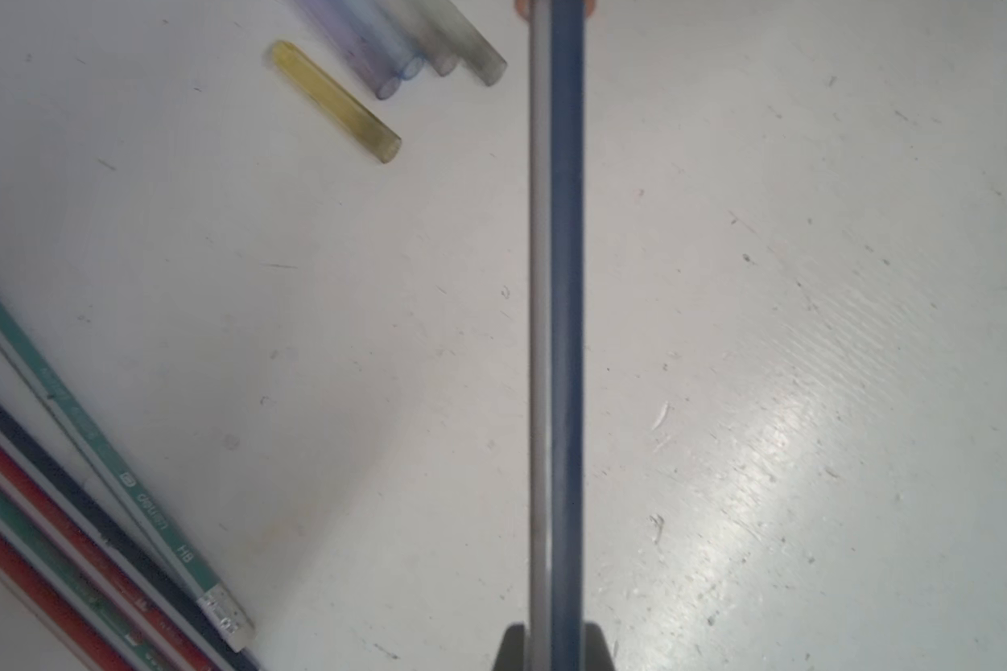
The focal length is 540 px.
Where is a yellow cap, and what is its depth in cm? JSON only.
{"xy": [334, 103], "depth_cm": 18.4}
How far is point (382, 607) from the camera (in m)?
0.179
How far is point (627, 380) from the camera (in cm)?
19.4
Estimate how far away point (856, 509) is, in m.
0.202
